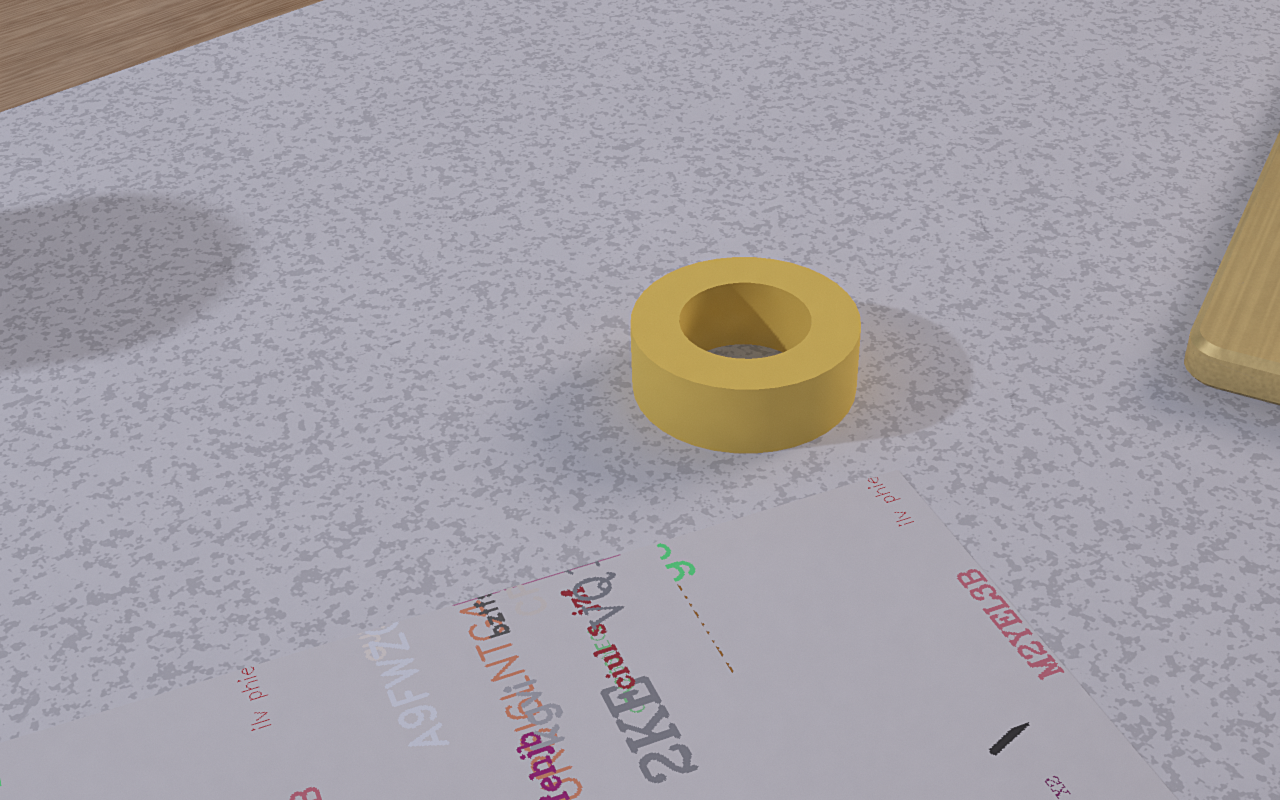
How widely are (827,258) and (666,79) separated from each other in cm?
11.8

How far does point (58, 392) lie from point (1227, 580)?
0.920 feet

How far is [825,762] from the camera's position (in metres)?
0.305

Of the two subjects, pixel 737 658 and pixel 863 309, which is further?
pixel 863 309

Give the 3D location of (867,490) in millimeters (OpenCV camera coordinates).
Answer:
(52, 21, 367)

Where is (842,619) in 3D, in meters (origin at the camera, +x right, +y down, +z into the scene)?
(0.042, 0.046, 0.335)

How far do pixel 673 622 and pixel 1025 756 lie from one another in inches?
2.98

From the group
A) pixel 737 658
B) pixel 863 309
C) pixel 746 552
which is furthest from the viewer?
pixel 863 309

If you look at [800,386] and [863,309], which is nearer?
[800,386]

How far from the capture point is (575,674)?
0.324m

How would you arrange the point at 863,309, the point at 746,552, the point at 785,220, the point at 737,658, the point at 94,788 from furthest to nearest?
1. the point at 785,220
2. the point at 863,309
3. the point at 746,552
4. the point at 737,658
5. the point at 94,788

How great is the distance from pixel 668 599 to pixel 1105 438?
116 mm

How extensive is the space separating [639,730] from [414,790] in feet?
0.146

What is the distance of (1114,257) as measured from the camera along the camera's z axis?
44.0cm

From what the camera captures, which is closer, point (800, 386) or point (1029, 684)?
point (1029, 684)

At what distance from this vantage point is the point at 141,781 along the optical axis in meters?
0.306

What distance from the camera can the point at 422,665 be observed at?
0.327 m

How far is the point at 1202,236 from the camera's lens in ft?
1.469

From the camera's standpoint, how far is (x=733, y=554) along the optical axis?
351 mm

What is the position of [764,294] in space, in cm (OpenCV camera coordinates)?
(3.1, -2.6, 40.2)

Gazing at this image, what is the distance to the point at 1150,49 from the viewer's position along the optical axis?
540mm

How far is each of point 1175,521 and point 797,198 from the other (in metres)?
0.159

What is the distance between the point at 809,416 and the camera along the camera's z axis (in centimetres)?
37.6
